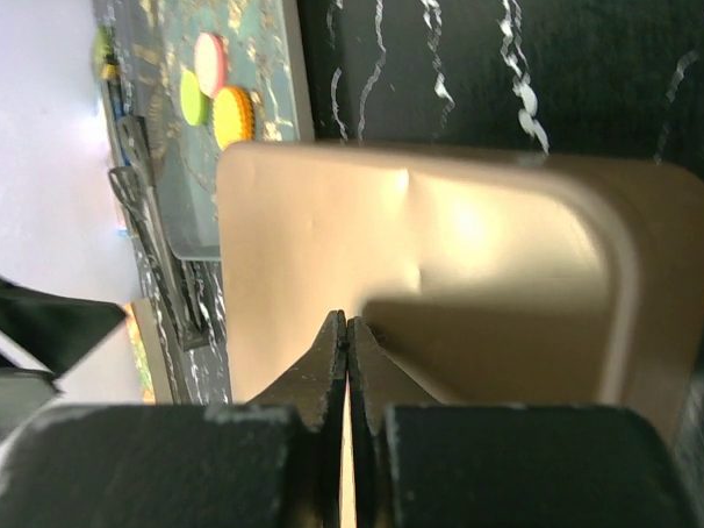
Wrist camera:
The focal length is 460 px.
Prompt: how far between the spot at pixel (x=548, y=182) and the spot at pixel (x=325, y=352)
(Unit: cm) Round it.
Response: Approximately 6 cm.

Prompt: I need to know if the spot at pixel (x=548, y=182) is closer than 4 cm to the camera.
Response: No.

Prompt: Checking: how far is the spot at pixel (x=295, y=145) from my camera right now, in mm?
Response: Approximately 165 mm.

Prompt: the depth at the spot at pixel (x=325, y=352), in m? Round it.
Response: Approximately 0.10 m.

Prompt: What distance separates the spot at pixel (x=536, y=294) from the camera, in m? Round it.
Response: Approximately 0.10 m.

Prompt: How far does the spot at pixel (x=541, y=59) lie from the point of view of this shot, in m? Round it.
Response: Approximately 0.15 m.

